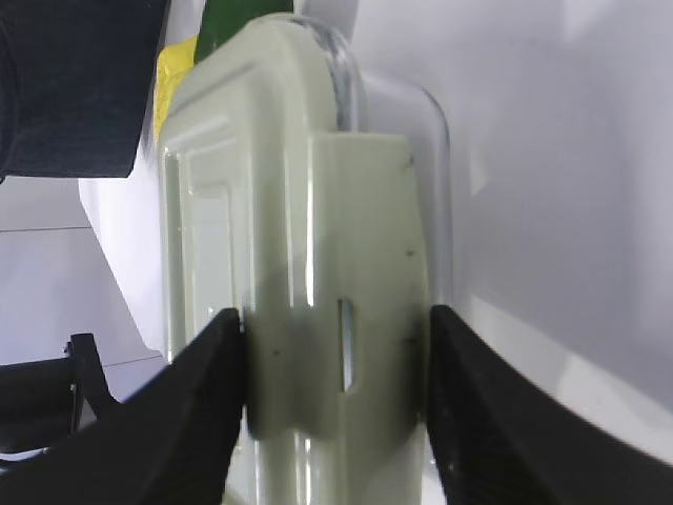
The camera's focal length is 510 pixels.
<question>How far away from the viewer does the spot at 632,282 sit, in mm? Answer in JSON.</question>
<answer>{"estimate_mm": 111}</answer>
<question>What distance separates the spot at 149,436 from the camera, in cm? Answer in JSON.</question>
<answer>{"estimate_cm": 7.0}</answer>
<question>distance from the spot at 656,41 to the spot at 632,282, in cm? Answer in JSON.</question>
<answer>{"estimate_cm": 4.9}</answer>
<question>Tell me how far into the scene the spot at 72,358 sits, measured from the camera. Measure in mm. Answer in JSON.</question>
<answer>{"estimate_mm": 640}</answer>
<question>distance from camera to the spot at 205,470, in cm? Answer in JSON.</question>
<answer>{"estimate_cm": 8.5}</answer>
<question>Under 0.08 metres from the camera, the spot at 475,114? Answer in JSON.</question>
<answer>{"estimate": false}</answer>
